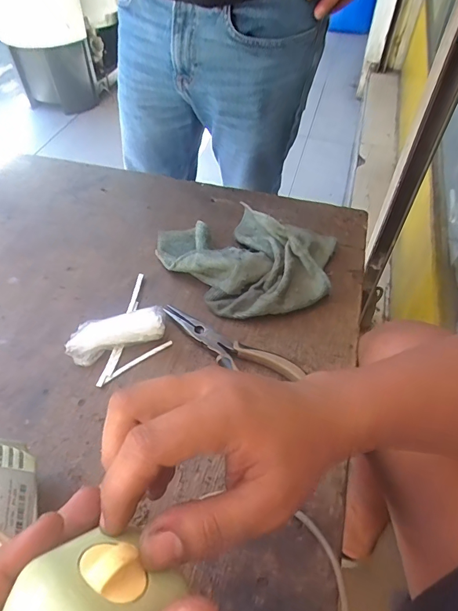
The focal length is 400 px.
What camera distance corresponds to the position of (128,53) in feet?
2.272

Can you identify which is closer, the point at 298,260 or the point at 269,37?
the point at 298,260

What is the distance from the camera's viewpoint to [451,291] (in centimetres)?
69.9

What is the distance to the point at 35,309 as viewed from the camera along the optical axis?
1.594 feet

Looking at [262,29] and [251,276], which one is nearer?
[251,276]

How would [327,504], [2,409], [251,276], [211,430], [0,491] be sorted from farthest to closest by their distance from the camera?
[251,276]
[2,409]
[327,504]
[0,491]
[211,430]

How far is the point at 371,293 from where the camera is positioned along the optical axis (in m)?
0.949

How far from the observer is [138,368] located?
42.9 cm

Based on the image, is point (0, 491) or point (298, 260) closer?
point (0, 491)

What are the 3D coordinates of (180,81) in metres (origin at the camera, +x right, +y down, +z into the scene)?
(-0.082, -0.376, 0.672)

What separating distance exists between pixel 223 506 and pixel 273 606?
18.5 cm

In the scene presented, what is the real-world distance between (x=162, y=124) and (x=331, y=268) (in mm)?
465

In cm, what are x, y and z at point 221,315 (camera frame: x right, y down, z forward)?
(-0.9, 1.1, 47.4)

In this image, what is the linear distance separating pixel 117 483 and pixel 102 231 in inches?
18.17

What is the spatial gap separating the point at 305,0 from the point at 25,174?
20.15 inches

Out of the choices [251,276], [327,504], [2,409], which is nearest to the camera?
[327,504]

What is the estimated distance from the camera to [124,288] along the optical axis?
1.656 feet

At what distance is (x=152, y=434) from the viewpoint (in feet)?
0.578

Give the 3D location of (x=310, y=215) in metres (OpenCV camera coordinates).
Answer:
(0.121, -0.134, 0.597)

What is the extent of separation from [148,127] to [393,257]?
2.458 feet

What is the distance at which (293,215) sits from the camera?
1.999 ft

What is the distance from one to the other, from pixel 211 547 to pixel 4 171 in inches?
27.65

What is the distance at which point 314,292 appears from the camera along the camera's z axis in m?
0.480
